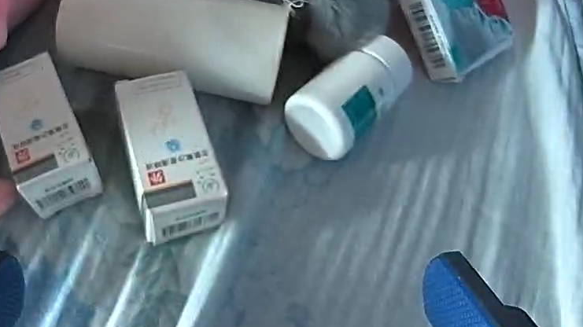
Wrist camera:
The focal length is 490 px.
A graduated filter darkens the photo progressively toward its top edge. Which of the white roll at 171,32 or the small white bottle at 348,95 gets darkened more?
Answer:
the white roll
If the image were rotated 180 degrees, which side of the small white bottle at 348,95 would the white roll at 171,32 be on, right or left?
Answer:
right
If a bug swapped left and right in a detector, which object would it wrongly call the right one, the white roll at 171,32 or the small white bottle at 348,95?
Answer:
the white roll
